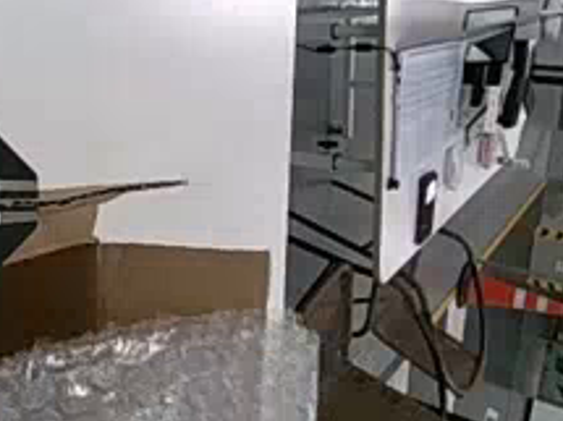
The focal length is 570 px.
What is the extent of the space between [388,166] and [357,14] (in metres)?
1.40

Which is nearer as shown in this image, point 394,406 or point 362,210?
point 394,406

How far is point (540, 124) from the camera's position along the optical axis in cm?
723.6

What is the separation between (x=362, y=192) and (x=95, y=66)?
2.17m

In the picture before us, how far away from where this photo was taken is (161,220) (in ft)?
1.35

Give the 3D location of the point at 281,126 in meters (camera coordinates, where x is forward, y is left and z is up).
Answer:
(0.522, 0.001, 0.077)

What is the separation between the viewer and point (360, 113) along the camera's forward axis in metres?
2.45

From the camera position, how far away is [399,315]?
206.6cm

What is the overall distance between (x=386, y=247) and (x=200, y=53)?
77.2cm

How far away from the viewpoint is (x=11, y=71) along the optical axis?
0.969ft

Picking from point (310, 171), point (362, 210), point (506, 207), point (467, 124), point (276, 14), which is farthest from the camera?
point (506, 207)

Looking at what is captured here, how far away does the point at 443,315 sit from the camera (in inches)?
182.74

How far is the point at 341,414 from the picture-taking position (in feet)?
5.52

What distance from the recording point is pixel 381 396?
1.74 metres

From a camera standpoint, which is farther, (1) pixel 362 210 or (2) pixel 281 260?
(1) pixel 362 210

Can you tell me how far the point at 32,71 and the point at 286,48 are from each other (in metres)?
0.25

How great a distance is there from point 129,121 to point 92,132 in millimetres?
31

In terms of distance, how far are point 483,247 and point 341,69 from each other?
424.2cm

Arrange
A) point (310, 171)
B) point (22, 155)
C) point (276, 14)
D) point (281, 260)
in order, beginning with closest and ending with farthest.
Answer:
point (22, 155), point (276, 14), point (281, 260), point (310, 171)

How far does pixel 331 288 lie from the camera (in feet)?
5.18

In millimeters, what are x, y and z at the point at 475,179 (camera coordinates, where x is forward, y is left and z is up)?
(1587, -536, 88)

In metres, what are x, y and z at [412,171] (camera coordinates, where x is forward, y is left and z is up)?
(1.139, -0.260, 0.079)
